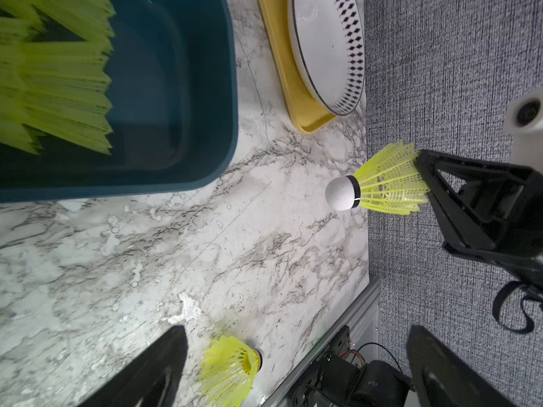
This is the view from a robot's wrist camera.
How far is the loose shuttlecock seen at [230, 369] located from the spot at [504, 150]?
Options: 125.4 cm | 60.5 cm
60.5 cm
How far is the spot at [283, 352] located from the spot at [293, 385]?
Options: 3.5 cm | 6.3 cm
6.3 cm
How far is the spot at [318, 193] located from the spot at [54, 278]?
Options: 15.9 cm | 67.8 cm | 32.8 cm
32.8 cm
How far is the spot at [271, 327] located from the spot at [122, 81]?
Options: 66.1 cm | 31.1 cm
31.1 cm
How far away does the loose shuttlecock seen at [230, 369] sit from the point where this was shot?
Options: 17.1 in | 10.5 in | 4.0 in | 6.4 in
10.5 in
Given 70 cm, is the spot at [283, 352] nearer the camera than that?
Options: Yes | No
Yes
